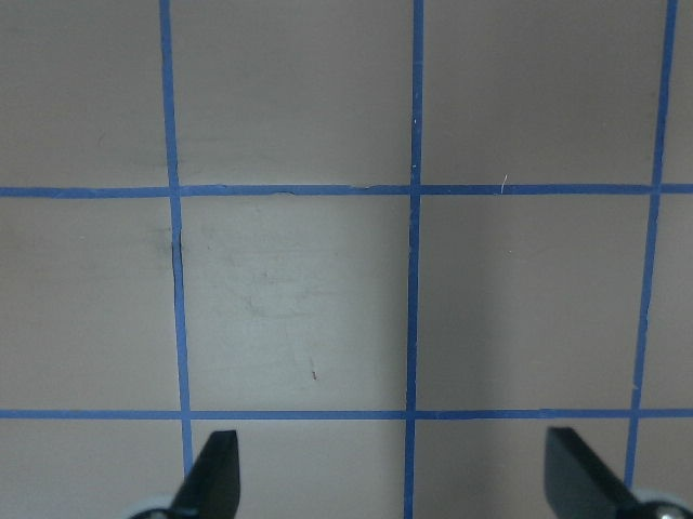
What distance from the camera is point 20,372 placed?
0.53 metres

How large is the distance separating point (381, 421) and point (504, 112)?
13.39 inches

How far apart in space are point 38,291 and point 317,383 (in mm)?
303

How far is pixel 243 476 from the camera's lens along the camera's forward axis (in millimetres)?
544

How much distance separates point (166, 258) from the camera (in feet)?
1.67

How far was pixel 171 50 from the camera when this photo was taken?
47.9 cm

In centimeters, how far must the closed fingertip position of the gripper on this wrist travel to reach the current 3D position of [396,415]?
39.1

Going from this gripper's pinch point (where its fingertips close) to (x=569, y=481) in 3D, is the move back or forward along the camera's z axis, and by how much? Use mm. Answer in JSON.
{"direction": "back", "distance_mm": 31}

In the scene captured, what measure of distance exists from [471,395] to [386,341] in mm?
109

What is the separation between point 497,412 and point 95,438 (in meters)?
0.43

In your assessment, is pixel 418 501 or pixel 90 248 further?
pixel 418 501

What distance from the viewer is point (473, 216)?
1.649ft

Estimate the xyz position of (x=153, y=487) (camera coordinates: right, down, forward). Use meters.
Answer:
(-0.217, 0.250, 0.546)

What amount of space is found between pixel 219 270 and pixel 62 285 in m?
0.16

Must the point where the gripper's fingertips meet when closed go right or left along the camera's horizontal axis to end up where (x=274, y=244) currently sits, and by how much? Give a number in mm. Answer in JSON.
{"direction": "left", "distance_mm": 90}

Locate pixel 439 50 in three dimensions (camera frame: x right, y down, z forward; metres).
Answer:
(0.084, -0.200, 0.479)

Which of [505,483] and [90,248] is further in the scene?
[505,483]

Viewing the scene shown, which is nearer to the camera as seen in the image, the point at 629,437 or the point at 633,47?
the point at 633,47

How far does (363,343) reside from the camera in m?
0.52

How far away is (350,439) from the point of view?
0.54 m

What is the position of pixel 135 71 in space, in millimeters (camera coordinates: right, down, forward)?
(-207, -180, 482)

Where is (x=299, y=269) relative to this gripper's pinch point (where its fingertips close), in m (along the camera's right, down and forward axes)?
(-0.065, -0.047, 0.350)

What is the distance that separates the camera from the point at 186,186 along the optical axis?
1.634 ft

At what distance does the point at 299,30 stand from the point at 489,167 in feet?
0.74

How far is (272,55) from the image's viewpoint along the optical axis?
0.48 m
